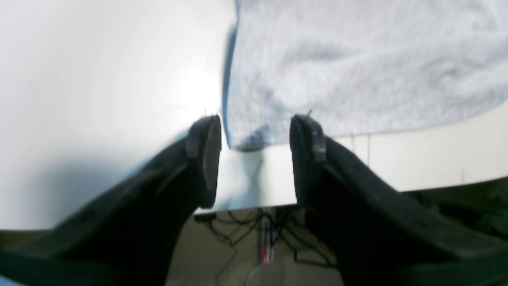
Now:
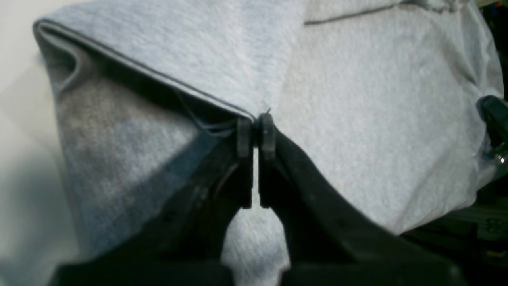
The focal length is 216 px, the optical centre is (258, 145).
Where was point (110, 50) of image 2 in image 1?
out of view
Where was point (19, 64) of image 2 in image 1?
out of view
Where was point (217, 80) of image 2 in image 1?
out of view
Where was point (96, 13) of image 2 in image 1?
out of view
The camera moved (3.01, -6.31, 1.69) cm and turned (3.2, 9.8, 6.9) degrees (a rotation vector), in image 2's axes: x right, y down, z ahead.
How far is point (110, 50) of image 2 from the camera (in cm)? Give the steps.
In image 1: out of view, so can't triangulate
Depth ~ 10.5 cm
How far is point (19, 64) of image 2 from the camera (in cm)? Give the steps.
In image 1: out of view, so can't triangulate
Depth ~ 10.8 cm
